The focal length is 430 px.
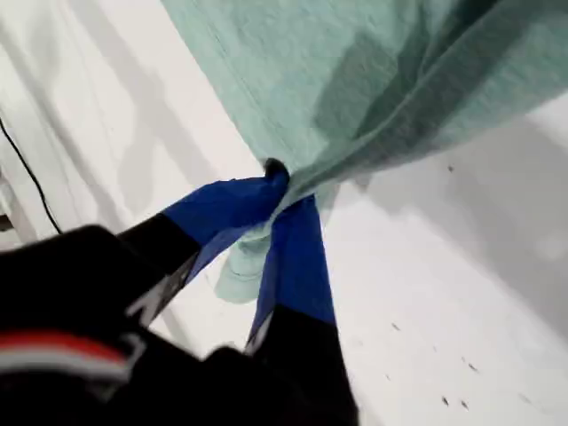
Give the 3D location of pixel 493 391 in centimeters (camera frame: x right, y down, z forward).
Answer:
(9.2, 7.8, 19.1)

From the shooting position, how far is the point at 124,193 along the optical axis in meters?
0.377

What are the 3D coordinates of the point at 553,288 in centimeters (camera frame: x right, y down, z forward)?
(9.9, 2.7, 15.9)

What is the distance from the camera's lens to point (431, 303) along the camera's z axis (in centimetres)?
19.4

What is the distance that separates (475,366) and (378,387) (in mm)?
60

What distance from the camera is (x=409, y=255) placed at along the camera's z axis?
0.631 ft

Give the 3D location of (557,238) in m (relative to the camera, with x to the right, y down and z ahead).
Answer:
(0.096, 0.009, 0.152)

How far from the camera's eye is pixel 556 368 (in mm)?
170

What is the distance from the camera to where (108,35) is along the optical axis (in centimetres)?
30.1

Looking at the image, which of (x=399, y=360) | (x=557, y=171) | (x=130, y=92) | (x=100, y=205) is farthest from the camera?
(x=100, y=205)

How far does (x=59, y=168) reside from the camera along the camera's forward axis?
46.0cm

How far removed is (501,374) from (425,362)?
0.110ft

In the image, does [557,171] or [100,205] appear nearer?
[557,171]

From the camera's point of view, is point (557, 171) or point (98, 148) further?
point (98, 148)

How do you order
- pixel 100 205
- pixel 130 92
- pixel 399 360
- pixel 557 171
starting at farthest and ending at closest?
pixel 100 205, pixel 130 92, pixel 399 360, pixel 557 171

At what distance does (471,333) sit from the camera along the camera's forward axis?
0.613 ft

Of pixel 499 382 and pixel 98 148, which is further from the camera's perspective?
pixel 98 148

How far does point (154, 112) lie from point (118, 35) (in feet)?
0.185

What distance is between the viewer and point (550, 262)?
0.514ft

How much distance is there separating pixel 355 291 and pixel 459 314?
0.166 ft

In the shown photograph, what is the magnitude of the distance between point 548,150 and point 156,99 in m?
0.227

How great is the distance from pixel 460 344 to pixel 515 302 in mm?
34

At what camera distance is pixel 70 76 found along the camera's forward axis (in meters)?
0.363
